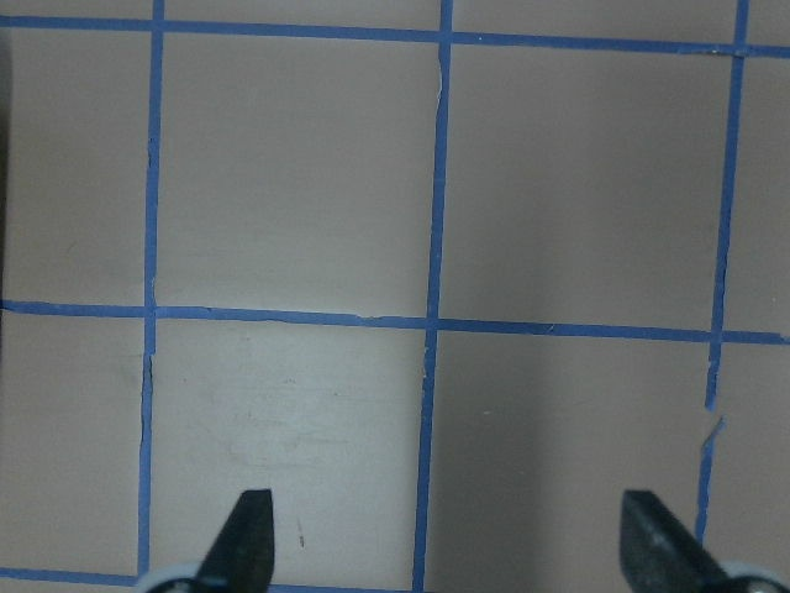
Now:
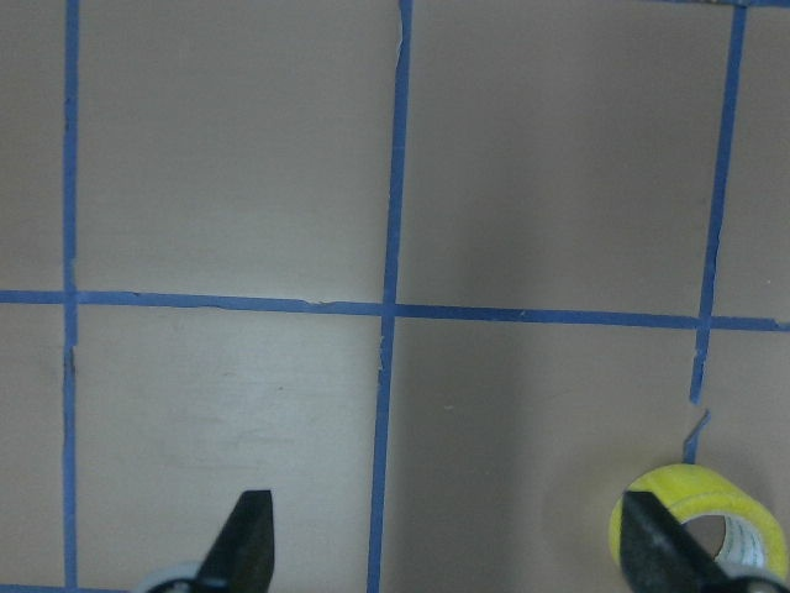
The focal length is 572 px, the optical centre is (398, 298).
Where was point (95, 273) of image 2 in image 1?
[174, 291]
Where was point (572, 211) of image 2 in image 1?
[595, 236]
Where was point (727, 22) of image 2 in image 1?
[727, 73]
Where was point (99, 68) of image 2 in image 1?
[182, 114]
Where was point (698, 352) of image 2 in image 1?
[711, 363]
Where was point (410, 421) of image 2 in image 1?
[451, 425]
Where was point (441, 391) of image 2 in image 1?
[479, 397]
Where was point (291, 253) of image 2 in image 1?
[346, 274]
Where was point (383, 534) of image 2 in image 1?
[426, 529]
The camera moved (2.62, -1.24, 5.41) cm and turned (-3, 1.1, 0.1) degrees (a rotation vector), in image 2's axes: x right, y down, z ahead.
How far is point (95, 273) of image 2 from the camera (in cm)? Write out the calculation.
In image 1: (174, 291)
Lens distortion: small
Without the rotation = (174, 291) rotated by (3, -1.1, -0.1) degrees = (161, 261)
Disparity in x = 161 - 95 = 66 px
Pixels from centre = 161 - 398 = -237 px
Depth = (focal length * move right - pixels from centre * move ahead) / disparity = (572 * 2.62 - (-237) * 5.41) / 66 = (1498.64 - (-1282.17)) / 66 = 2780.81 / 66 = 42.1 cm
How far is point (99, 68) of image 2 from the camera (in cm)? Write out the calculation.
In image 1: (182, 114)
Lens distortion: small
Without the rotation = (182, 114) rotated by (3, -1.1, -0.1) degrees = (165, 79)
Disparity in x = 165 - 99 = 66 px
Pixels from centre = 165 - 398 = -233 px
Depth = (focal length * move right - pixels from centre * move ahead) / disparity = (572 * 2.62 - (-233) * 5.41) / 66 = (1498.64 - (-1260.53)) / 66 = 2759.17 / 66 = 41.8 cm
